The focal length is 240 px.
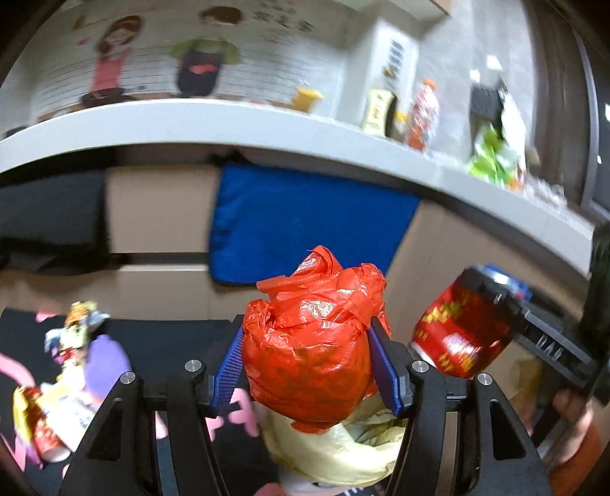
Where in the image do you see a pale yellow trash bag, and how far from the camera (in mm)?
[336,454], 198 mm

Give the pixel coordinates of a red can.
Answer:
(47, 438)

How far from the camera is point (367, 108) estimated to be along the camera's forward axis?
1.733ft

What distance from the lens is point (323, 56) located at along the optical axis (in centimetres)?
64.9

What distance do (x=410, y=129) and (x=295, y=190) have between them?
0.49 meters

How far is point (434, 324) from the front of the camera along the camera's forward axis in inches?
6.13

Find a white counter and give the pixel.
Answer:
[228, 122]

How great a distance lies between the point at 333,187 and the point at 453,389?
1.036 feet

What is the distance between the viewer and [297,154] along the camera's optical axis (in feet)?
0.99

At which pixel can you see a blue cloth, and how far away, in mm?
(305, 225), 352 mm

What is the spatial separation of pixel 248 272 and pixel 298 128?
22.1 centimetres

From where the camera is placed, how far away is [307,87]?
27.80 inches

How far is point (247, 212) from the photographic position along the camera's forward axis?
308 mm

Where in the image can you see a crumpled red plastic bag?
(313,339)

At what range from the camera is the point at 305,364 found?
8.7 centimetres

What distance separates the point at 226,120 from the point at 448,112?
0.68 metres

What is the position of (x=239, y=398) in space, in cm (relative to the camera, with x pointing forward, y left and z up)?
(25.6, 8.7, -18.2)

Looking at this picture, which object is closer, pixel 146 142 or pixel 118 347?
pixel 146 142

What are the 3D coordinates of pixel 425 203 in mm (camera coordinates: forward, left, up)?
(425, -242, 111)

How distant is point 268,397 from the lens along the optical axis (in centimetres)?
9.9

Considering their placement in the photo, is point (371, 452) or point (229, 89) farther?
point (229, 89)

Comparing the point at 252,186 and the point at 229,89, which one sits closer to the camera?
the point at 252,186
